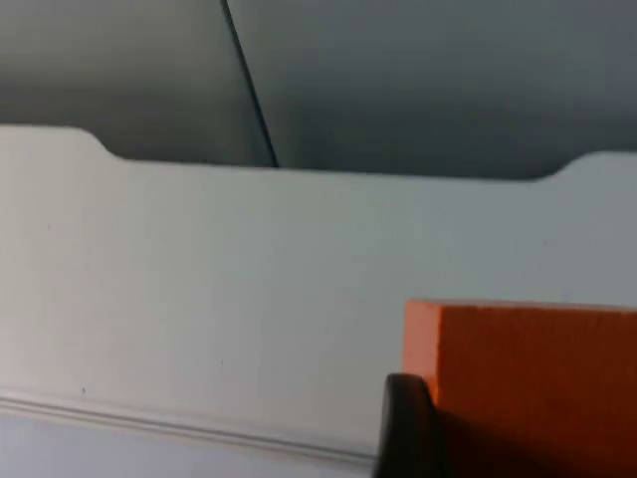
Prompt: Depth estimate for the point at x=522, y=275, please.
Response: about 42.1 cm

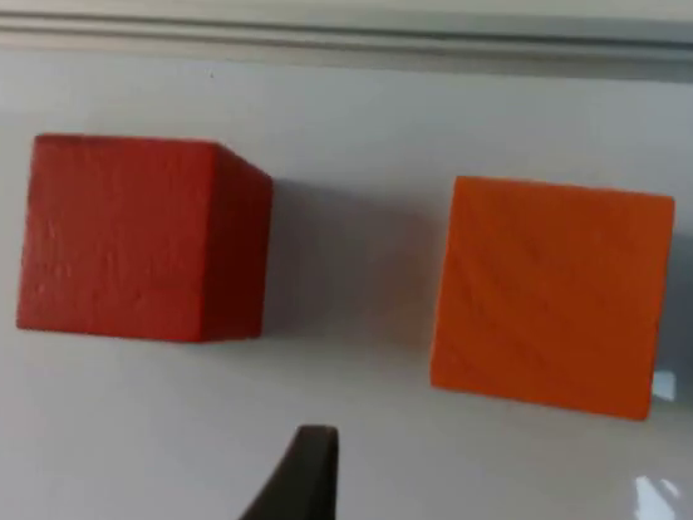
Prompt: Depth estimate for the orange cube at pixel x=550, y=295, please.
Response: about 17.2 cm

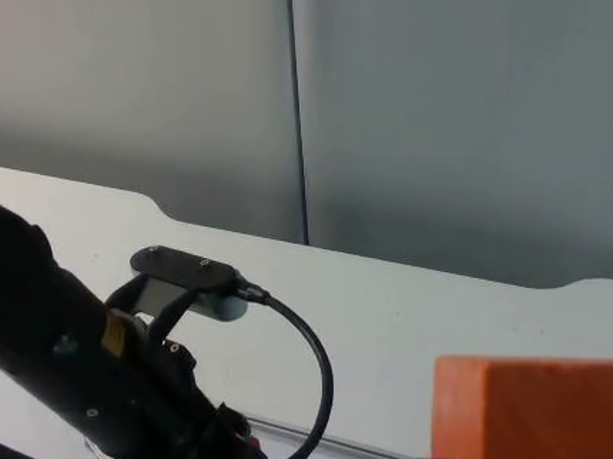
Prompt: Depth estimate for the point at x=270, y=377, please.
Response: about 64.8 cm

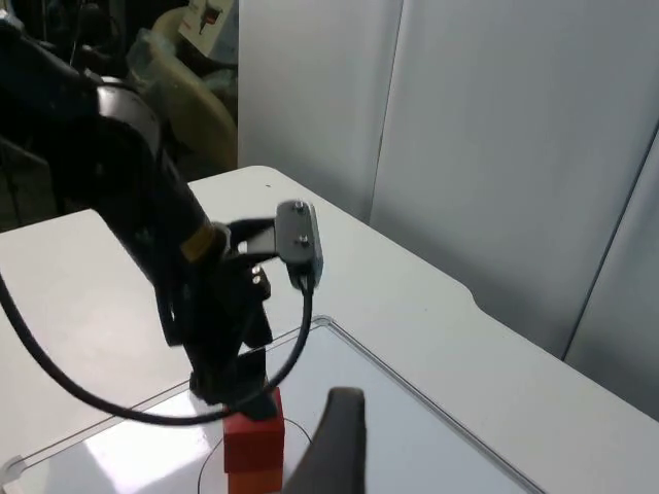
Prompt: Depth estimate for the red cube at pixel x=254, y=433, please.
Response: about 50.6 cm

